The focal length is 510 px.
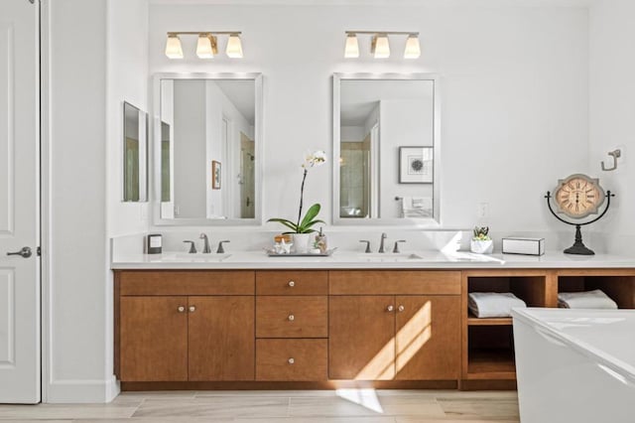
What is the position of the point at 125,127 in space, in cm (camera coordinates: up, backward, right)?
(51, -310, -118)

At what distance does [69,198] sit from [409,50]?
233 cm

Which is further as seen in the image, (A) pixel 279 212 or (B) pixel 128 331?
(A) pixel 279 212

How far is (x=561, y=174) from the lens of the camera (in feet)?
11.7

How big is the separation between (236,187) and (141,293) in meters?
1.00

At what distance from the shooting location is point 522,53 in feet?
11.6

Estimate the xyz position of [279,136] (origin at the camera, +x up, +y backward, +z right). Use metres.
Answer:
(0.52, -3.53, -0.27)

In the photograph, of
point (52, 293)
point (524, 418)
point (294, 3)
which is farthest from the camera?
point (294, 3)

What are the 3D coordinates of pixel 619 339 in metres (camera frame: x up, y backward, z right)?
(-0.58, -2.32, 1.38)

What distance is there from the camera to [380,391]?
297cm

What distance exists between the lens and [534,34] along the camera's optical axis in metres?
3.54

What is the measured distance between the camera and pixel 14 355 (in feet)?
9.24

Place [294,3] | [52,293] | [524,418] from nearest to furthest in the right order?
1. [524,418]
2. [52,293]
3. [294,3]

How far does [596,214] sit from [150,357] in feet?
9.88

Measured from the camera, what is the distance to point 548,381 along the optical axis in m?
2.12

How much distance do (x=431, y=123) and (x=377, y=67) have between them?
545 millimetres

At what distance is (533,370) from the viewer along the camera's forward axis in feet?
7.41

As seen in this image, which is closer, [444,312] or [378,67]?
[444,312]

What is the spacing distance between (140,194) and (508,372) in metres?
2.54

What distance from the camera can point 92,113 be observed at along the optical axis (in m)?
2.84

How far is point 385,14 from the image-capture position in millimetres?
3547

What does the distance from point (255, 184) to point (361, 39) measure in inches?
49.4
